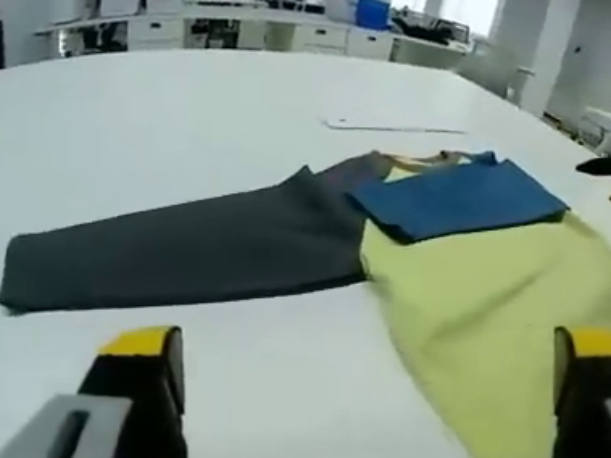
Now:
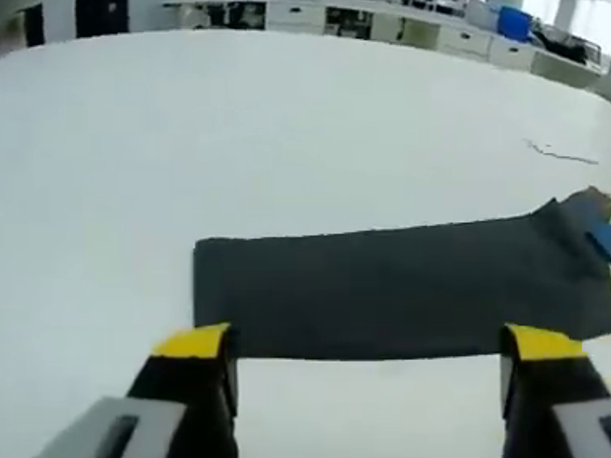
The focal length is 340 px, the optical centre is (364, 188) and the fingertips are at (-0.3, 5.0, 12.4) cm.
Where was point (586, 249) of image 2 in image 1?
[340, 208]
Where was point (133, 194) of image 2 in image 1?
out of view
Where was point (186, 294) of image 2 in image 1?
[2, 282]
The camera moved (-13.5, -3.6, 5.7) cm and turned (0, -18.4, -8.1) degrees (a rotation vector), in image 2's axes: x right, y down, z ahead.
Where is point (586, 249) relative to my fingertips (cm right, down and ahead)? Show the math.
Match in image 1: (340, 208)
Lens distortion: too large to triangulate
Estimated depth ≈ 27.8 cm
Right of the camera ≈ 21.7 cm
Down from the camera ≈ 5.9 cm
From the fingertips = (right, down, depth) − fingertips = (21.7, 5.9, 27.8) − (-0.3, 5.0, 12.4) = (22.0, 0.9, 15.4) cm
Would the fingertips close on that exact spot? no
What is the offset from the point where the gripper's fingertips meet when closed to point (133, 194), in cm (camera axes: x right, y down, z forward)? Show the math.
Match in image 1: out of view, so can't triangulate
Estimated depth ≈ 26.3 cm
Right of the camera ≈ -21.7 cm
Down from the camera ≈ 0.5 cm
From the fingertips = (right, down, depth) − fingertips = (-21.7, 0.5, 26.3) − (-0.3, 5.0, 12.4) = (-21.4, -4.5, 13.9) cm
Would the fingertips close on that exact spot? no
